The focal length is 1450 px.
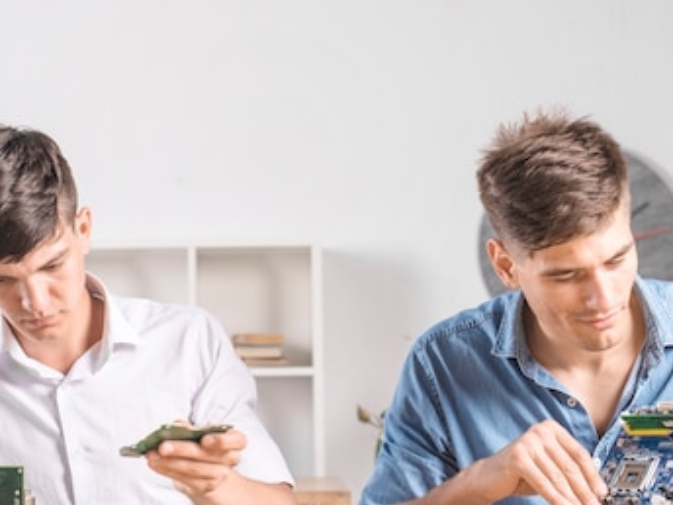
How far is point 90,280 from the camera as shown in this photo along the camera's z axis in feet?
8.26

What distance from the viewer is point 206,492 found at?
1.96m

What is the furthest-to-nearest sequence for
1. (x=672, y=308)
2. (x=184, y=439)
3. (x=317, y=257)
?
(x=317, y=257), (x=672, y=308), (x=184, y=439)

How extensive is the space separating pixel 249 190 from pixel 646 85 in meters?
1.26

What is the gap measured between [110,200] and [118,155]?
0.14 meters

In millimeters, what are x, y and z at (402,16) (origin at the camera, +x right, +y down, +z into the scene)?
(202, -727, 4443)

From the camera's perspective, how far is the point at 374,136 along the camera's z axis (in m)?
4.42

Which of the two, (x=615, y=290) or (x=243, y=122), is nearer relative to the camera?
(x=615, y=290)

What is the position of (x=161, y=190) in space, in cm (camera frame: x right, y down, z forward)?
(-53, -19, 440)

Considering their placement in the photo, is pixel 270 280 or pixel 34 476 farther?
pixel 270 280

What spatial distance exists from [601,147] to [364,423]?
7.58 feet

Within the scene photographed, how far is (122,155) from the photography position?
440 centimetres

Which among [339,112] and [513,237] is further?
[339,112]

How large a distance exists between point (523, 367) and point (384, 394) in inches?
84.1

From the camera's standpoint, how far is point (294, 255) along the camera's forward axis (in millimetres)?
4373

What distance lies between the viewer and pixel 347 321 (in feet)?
14.4

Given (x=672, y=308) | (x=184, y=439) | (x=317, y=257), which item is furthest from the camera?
(x=317, y=257)

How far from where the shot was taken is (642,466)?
1.90 meters

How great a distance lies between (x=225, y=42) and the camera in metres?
4.43

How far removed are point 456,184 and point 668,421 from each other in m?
2.53

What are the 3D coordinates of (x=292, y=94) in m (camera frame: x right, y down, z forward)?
(-0.14, -0.48, 4.42)

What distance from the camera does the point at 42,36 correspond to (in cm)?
442

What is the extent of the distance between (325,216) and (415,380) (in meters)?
2.13
